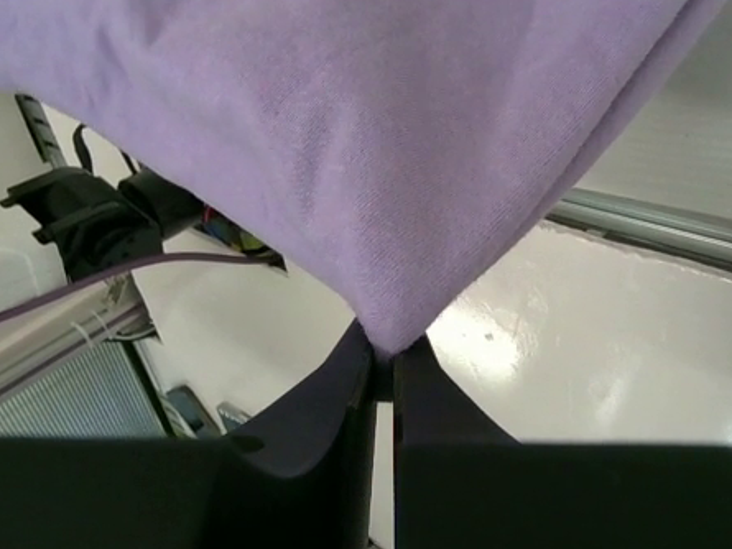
Question: I need to know: is the spot at pixel (680, 324) nearer the camera than the spot at pixel (219, 426) is?
Answer: yes

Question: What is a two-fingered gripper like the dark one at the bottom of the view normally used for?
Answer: It is used to grasp, hold and move objects.

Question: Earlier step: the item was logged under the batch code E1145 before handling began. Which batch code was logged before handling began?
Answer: E1145

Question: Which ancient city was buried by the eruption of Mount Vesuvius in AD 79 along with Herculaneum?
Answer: Pompeii

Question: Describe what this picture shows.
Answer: A dark two-fingered gripper pinches a piece of soft purple fabric above a glossy pale surface, with black equipment and a cable off to the left.

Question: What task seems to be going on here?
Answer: Picking up or handling cloth

Question: Say the depth of the lavender t-shirt near (385, 74).
Answer: 157 mm

